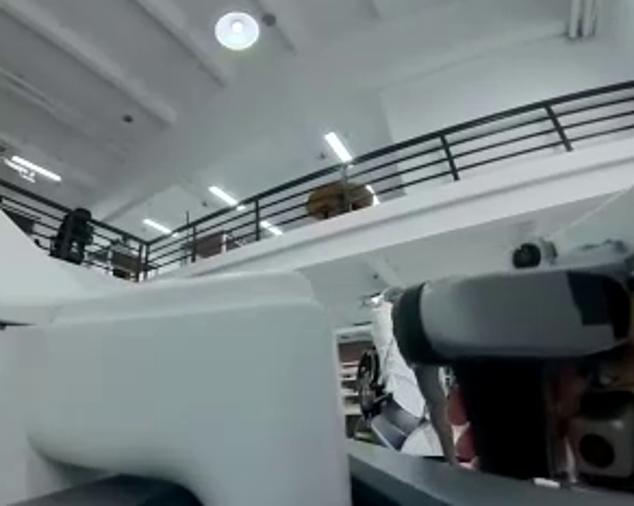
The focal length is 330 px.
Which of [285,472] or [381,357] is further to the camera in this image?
[381,357]

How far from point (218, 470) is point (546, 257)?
0.631 feet

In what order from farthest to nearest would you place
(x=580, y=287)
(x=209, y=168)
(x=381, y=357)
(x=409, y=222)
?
1. (x=209, y=168)
2. (x=409, y=222)
3. (x=381, y=357)
4. (x=580, y=287)

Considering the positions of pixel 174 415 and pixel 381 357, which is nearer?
pixel 174 415

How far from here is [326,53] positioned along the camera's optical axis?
4.344m

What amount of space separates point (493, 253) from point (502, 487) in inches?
172.84

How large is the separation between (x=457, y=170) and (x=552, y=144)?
3.447 ft

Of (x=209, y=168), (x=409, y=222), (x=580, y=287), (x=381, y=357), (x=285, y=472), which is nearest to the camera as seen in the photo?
(x=285, y=472)

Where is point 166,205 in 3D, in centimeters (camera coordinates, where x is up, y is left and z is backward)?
(88.4, 263.4, -542.5)

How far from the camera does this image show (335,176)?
4.263 m

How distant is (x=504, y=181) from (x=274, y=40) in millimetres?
3556

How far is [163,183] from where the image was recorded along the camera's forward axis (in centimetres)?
504.6

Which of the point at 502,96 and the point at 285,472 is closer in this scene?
the point at 285,472

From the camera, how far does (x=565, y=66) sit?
3222 mm

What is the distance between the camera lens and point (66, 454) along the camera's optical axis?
6.3 cm

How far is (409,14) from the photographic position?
13.169 feet

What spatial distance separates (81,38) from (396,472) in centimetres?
562.1

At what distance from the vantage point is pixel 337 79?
4.288 metres

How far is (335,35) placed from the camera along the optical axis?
430.5 cm

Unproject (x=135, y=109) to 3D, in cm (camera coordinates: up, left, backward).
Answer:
(238.7, 286.7, -469.7)

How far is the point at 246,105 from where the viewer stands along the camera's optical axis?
4.662 meters

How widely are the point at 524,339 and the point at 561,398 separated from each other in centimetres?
6.6

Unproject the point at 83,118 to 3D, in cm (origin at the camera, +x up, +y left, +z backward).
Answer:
(233.9, 379.0, -454.7)
